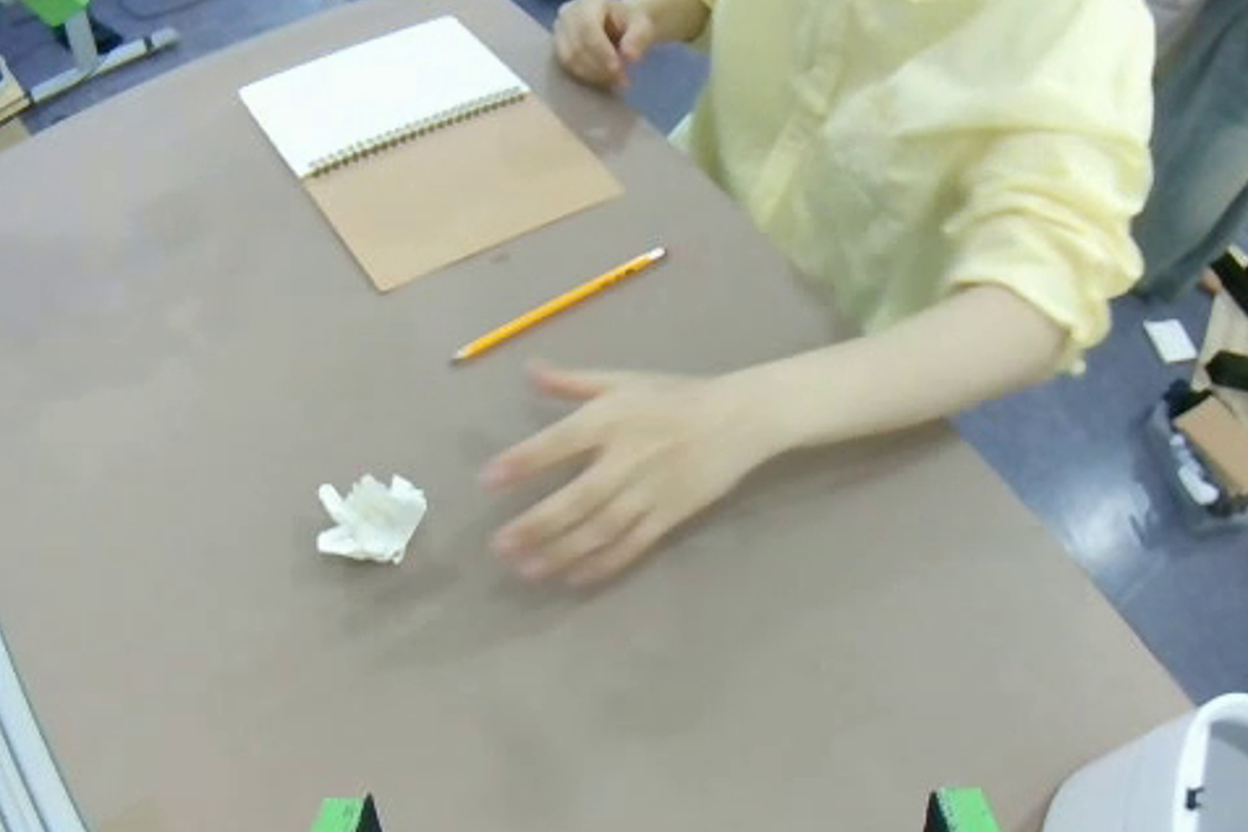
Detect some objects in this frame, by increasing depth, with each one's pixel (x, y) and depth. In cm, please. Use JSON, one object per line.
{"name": "crumpled white paper", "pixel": [375, 521], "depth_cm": 51.7}
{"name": "spiral notebook", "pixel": [422, 150], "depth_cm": 67.6}

